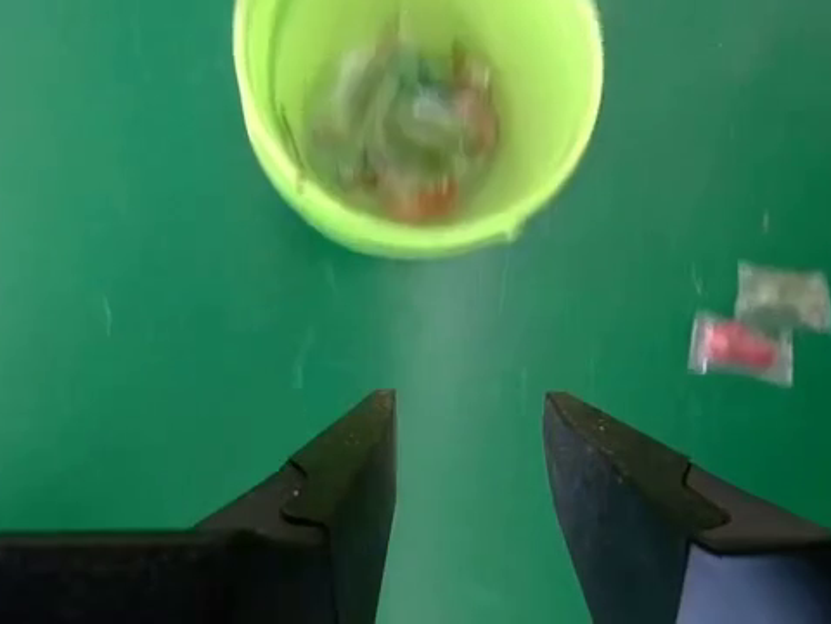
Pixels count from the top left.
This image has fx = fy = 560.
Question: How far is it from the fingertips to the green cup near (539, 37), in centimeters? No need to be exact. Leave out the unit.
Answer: 20

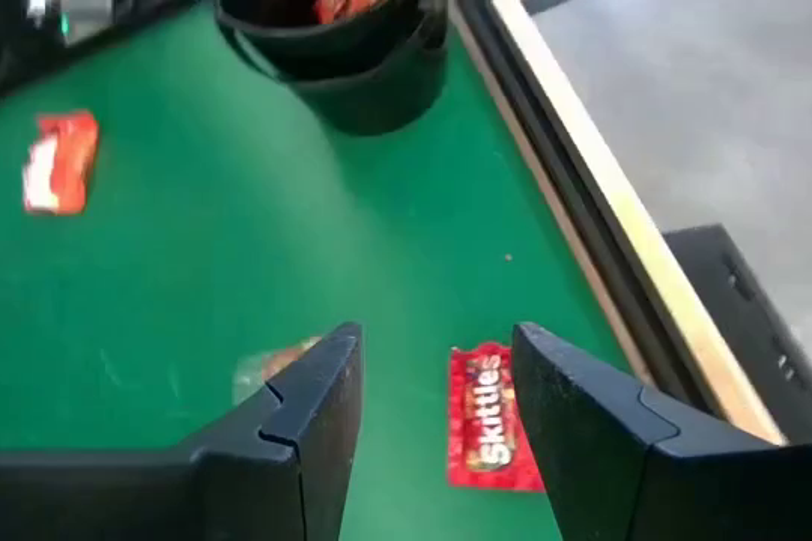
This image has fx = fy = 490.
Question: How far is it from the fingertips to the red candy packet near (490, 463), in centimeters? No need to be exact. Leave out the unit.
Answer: 18

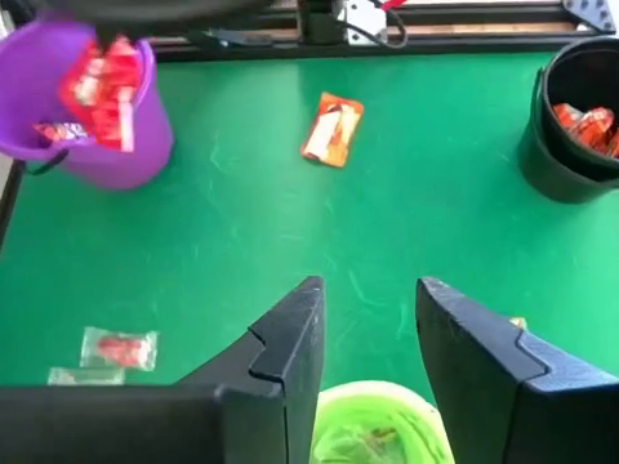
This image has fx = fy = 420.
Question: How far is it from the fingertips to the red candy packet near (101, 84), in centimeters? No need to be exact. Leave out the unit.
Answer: 36

